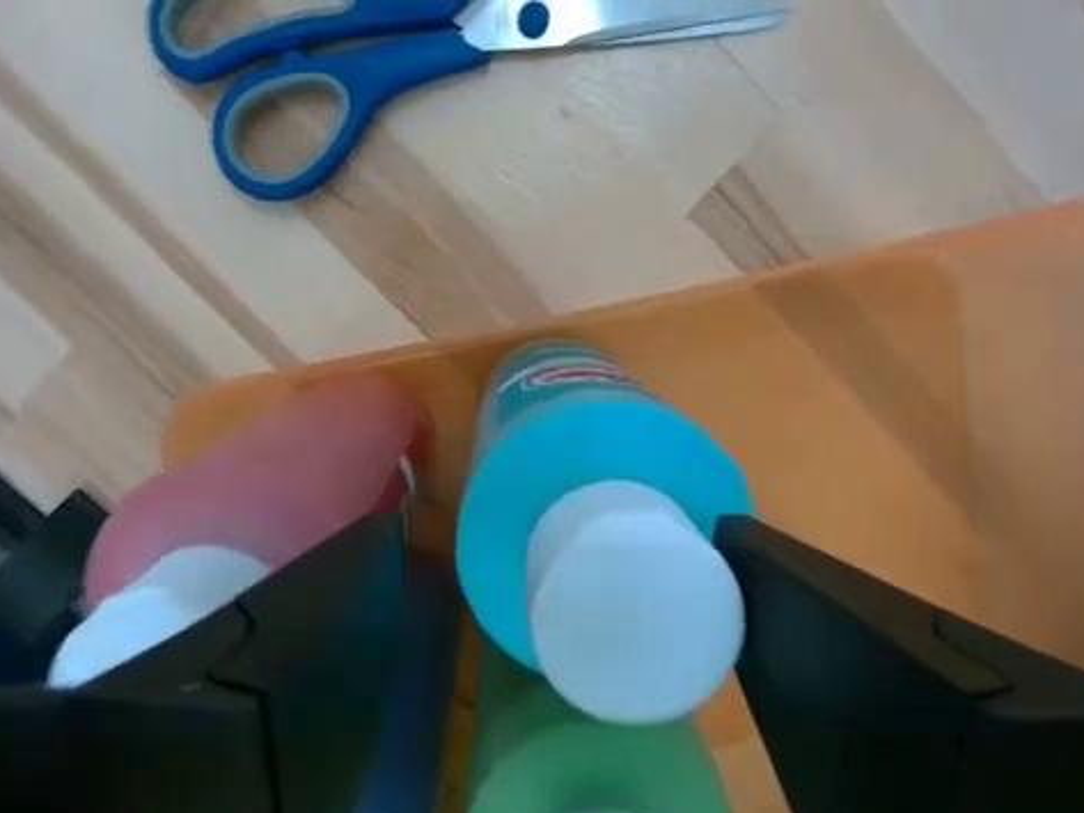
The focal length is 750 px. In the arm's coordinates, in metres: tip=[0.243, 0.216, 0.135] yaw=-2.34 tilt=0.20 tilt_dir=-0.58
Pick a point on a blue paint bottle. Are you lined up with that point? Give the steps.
Blue paint bottle: pixel (594, 539)
Where the gripper would land: (565, 545)
Offset right in the image ≈ 0.002 m
Offset up in the image ≈ 0.006 m
Image right, in the arm's axes = (cos(yaw), sin(yaw)) = (cos(-2.34), sin(-2.34)) = (-0.696, -0.718)
Image up, in the arm's axes = (-sin(yaw), cos(yaw)) = (0.718, -0.696)
Move = offset right × image right + offset up × image up = 0.002 × (-0.696, -0.718) + 0.006 × (0.718, -0.696) = (0.003, -0.006) m
New position = tip + move = (0.243, 0.216) + (0.003, -0.006) = (0.246, 0.210) m
Distance to move = √(0.003² + (-0.006)²) = 0.007 m
Lined up (within 0.02 m)? 0.007 < 0.02, so yes
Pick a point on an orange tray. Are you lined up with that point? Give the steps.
Orange tray: pixel (949, 367)
Where the gripper would land: (565, 545)
Offset right in the image ≈ 0.140 m
Offset up in the image ≈ 0.012 m
Image right, in the arm's axes = (cos(yaw), sin(yaw)) = (cos(-2.34), sin(-2.34)) = (-0.696, -0.718)
Image up, in the arm's axes = (-sin(yaw), cos(yaw)) = (0.718, -0.696)
Move = offset right × image right + offset up × image up = 0.140 × (-0.696, -0.718) + 0.012 × (0.718, -0.696) = (-0.089, -0.109) m
New position = tip + move = (0.243, 0.216) + (-0.089, -0.109) = (0.154, 0.107) m
Distance to move = √((-0.089)² + (-0.109)²) = 0.141 m
Lined up (within 0.02 m)? 0.141 ≥ 0.02, so no
